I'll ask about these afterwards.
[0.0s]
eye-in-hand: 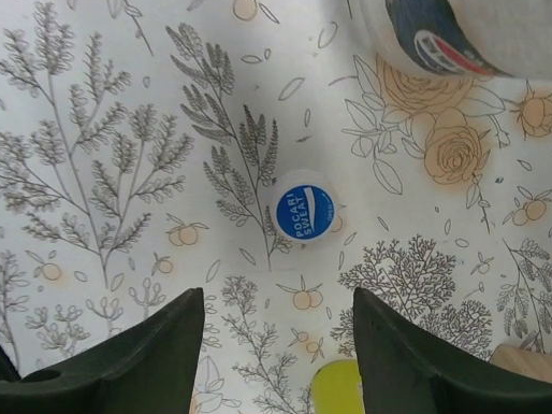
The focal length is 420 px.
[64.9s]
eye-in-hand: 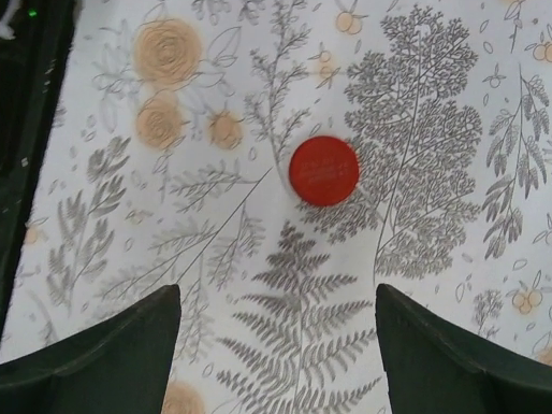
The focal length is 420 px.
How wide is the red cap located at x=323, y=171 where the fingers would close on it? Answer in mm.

roughly 40 mm

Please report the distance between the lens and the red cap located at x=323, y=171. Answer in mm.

Somewhere near 235 mm.

